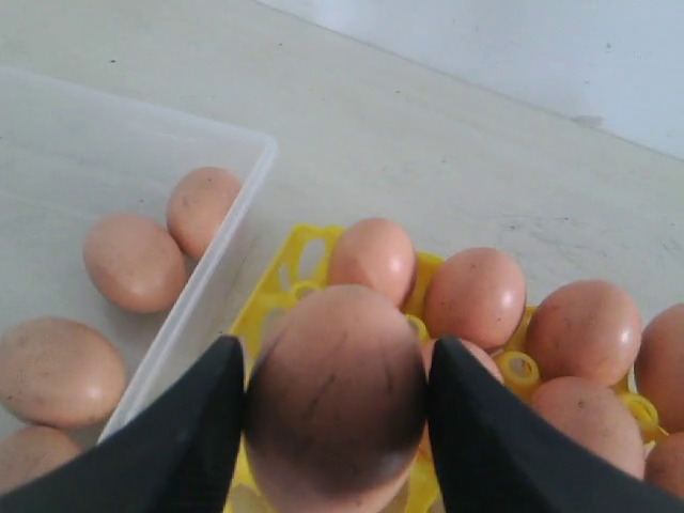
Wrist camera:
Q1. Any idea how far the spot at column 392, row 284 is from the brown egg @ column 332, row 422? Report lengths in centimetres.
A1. 12.9 centimetres.

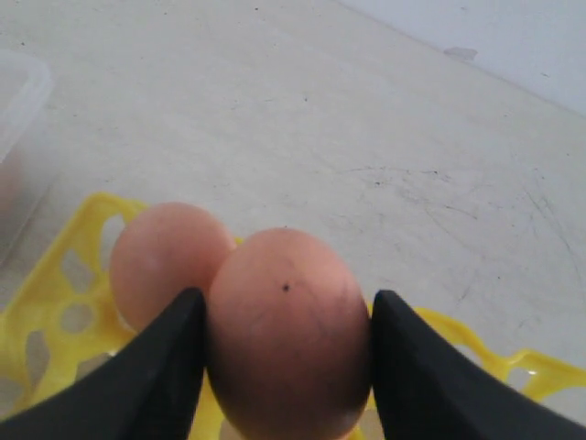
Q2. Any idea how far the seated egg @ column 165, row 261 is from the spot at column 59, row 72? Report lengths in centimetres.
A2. 17.7 centimetres.

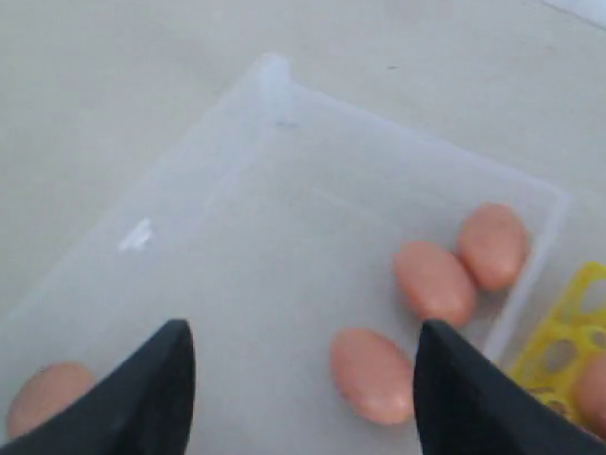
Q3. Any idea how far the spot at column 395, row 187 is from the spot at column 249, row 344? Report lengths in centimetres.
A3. 16.0 centimetres.

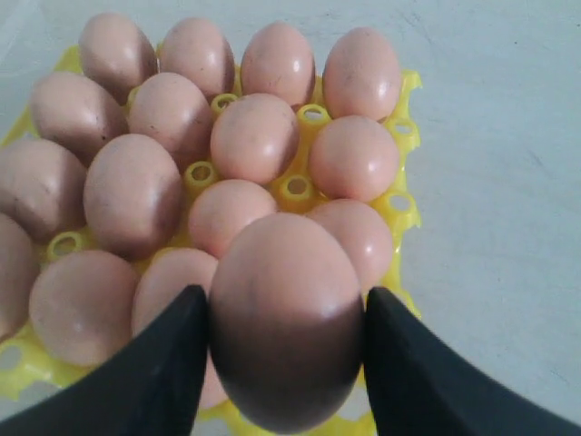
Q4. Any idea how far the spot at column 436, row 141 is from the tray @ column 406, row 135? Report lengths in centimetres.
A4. 6.6 centimetres.

